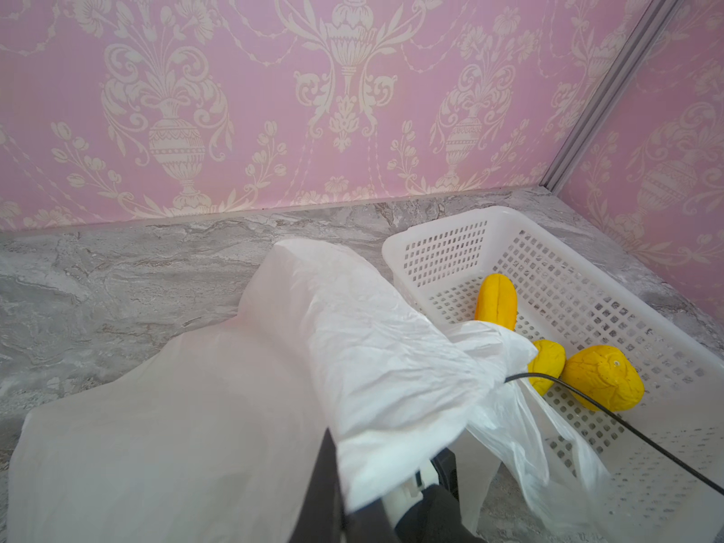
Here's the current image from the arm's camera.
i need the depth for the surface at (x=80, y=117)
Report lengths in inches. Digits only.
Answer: 16.0
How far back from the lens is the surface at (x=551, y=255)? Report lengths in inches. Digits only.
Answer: 18.3
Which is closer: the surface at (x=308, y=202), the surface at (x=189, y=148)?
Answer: surface at (x=189, y=148)
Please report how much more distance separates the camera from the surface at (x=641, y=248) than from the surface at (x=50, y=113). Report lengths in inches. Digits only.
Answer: 12.4
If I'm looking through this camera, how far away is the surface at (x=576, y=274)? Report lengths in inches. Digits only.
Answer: 17.5
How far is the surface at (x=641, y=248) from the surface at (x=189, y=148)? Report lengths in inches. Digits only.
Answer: 36.8
